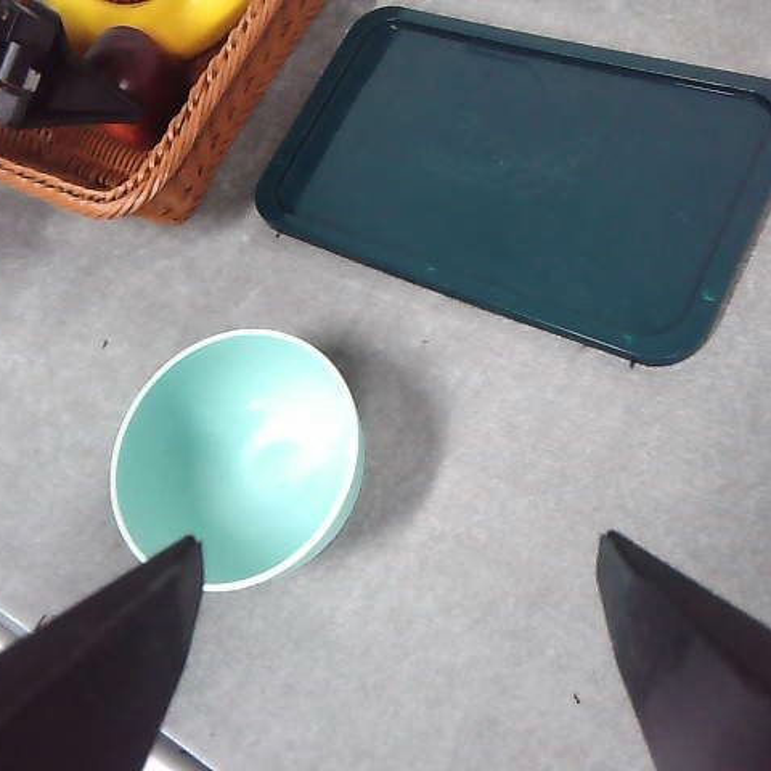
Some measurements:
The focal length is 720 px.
Operator: With the plum at <138, 66> as the goal, is the required motion of the dark green tray at <532, 179> to the left or to the right in the image?
Robot: left
Operator: Is the basket at <180, 153> located left or right of the gripper in the camera view?
Robot: left
